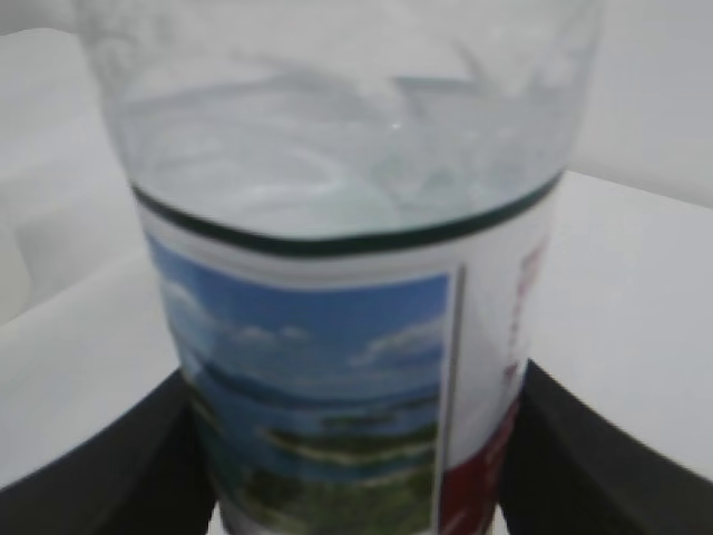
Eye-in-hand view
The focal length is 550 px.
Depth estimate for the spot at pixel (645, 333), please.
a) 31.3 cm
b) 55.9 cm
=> a
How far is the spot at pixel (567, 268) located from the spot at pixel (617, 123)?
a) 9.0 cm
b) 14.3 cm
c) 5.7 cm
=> b
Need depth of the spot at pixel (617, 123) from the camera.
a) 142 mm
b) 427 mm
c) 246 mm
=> b
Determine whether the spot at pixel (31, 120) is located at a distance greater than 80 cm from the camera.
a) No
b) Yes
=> a
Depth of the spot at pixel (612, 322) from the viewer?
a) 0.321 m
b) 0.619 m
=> a
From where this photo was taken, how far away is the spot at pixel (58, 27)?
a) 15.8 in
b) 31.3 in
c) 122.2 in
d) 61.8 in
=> b
